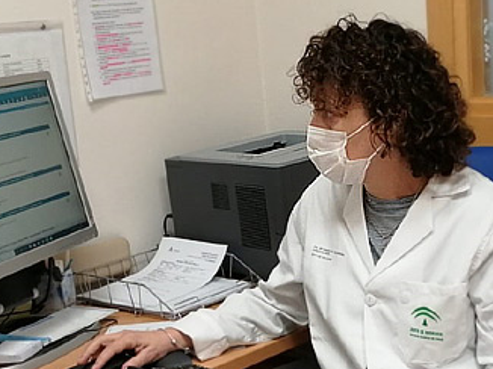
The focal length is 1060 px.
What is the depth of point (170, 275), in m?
2.512
